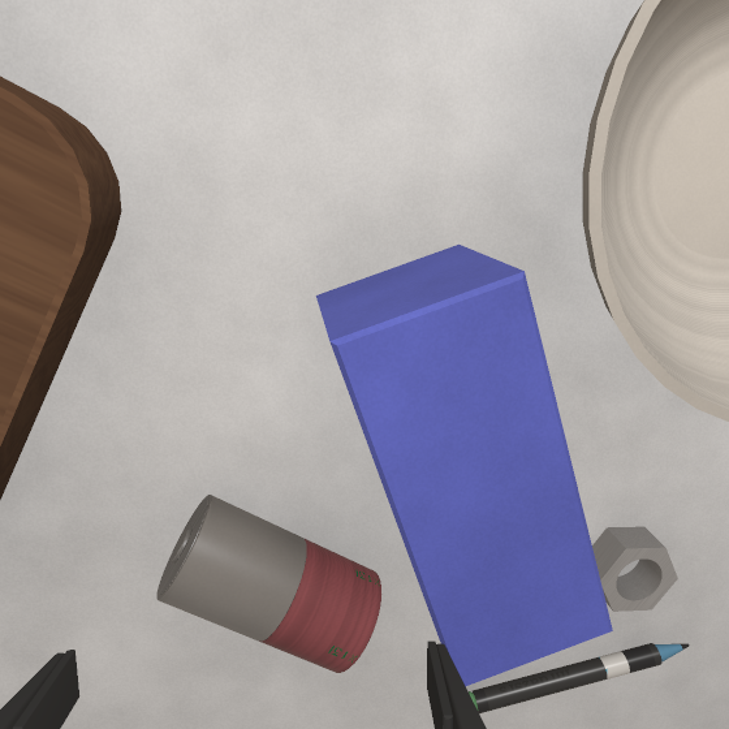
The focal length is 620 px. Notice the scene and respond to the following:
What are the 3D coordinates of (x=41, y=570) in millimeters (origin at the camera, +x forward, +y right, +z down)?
(201, -105, 67)

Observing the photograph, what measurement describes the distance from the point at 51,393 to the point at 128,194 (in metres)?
0.063

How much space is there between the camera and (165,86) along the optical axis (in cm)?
16.5

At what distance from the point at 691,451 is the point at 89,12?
23.0cm

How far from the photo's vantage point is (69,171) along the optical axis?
16.5 cm

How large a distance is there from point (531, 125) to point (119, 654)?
21.8 centimetres

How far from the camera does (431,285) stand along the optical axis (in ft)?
0.497

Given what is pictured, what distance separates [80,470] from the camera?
0.193m

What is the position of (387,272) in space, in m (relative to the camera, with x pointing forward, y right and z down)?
(0.182, 0.007, -0.027)

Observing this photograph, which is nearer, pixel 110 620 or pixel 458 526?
pixel 458 526

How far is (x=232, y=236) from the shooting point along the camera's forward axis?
0.585 feet

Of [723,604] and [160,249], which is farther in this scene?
[723,604]

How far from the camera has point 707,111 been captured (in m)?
0.182

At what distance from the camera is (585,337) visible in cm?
20.2

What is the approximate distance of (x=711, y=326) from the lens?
0.628 ft

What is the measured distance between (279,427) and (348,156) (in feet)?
0.278

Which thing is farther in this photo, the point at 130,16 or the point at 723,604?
the point at 723,604
